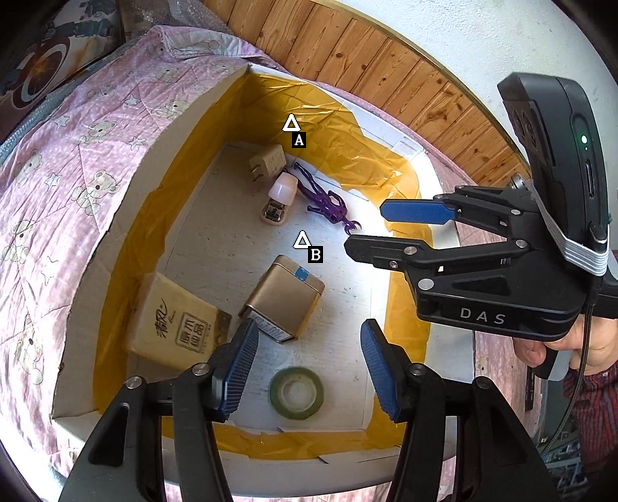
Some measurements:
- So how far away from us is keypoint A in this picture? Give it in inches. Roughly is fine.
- approximately 9 inches
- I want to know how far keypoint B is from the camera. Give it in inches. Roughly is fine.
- approximately 10 inches
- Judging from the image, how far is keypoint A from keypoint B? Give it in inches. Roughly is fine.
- approximately 5 inches
